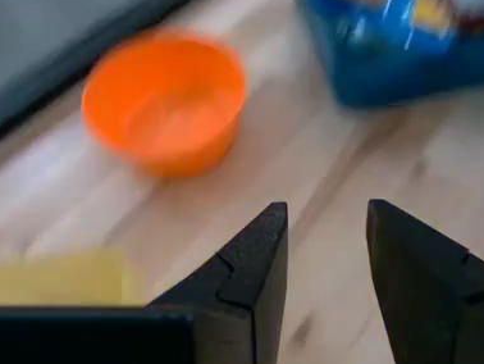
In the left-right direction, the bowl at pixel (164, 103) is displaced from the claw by 11.4 centimeters to the left.
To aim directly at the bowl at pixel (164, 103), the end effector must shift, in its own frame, down.
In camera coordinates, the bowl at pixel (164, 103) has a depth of 34.3 centimeters.
